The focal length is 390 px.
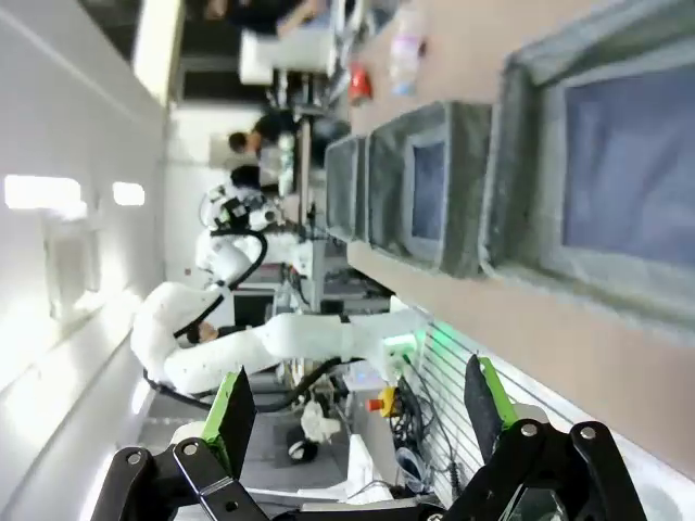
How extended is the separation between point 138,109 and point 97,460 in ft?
13.803

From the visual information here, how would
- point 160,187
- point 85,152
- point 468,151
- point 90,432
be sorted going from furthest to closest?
point 160,187
point 85,152
point 90,432
point 468,151

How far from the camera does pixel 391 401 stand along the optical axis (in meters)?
1.089

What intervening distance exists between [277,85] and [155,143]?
2013 millimetres

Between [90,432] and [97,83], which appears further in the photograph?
[97,83]

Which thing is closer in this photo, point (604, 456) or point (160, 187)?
point (604, 456)

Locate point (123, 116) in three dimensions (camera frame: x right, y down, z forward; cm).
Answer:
(-258.7, -178.0, 386.5)

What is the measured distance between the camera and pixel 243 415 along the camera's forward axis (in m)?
0.131

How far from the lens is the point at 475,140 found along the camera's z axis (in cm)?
43.1

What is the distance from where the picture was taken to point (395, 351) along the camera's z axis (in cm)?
99.5

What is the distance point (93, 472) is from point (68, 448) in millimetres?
432

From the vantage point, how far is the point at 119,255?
379.0 cm

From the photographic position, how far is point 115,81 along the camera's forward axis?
11.574 ft

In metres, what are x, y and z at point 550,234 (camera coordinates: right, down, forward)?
(0.203, -0.035, 0.360)

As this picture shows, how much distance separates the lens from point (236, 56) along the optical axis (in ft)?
18.217

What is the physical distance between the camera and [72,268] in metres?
2.640

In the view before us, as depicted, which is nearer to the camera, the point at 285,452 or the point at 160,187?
the point at 285,452

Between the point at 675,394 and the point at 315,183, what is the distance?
233.2cm

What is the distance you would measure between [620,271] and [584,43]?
18.8 cm

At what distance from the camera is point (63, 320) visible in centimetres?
241.7

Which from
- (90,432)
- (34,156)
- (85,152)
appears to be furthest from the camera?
(85,152)

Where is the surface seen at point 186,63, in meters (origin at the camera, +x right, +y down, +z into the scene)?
(-2.660, -3.435, 5.616)

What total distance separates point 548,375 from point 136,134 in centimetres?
529.5
